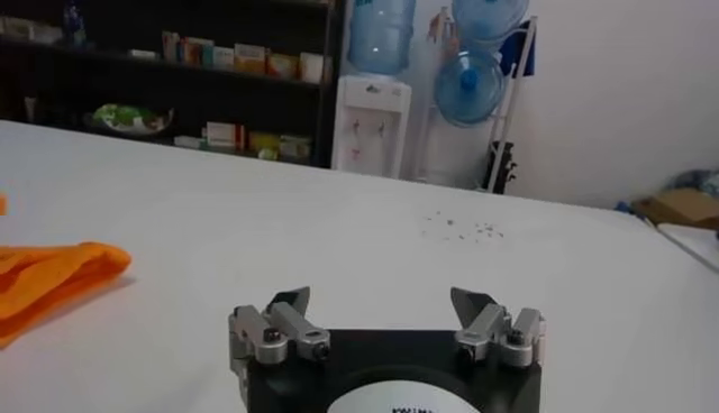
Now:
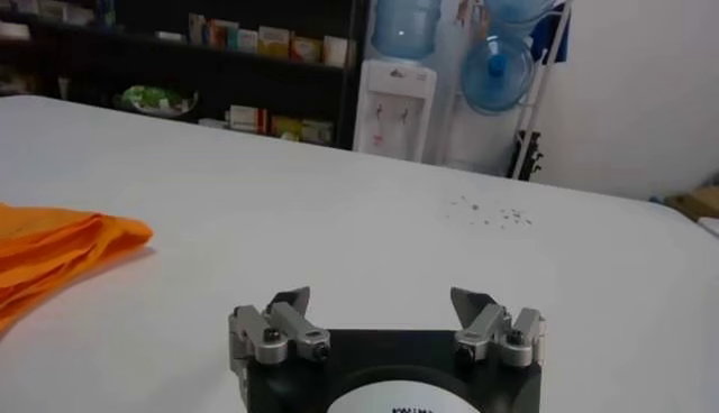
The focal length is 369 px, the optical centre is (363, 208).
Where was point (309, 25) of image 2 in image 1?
[284, 42]
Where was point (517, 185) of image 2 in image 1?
[490, 199]
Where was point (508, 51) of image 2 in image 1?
[479, 66]
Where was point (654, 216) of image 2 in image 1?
[618, 223]
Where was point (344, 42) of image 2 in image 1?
[320, 58]
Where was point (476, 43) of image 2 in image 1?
[449, 58]
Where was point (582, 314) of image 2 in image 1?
[553, 324]
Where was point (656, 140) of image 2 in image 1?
[621, 148]
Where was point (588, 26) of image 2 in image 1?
[552, 41]
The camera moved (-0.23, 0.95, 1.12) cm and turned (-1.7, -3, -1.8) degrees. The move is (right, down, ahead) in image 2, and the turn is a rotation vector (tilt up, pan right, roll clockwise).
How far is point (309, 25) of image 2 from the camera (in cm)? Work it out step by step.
In image 1: (284, 42)
Lens distortion: small
Without the rotation = (284, 42) rotated by (1.7, 3, 1.8) degrees = (308, 28)
Disparity in y = 28 - 25 = 3 px, too small to triangulate
Estimated depth: about 172.9 cm
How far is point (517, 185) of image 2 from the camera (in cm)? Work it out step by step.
In image 1: (490, 199)
Lens distortion: small
Without the rotation = (490, 199) rotated by (1.7, 3, 1.8) degrees = (513, 192)
Disparity in y = 192 - 185 = 7 px, too small to triangulate
Estimated depth: about 60.2 cm
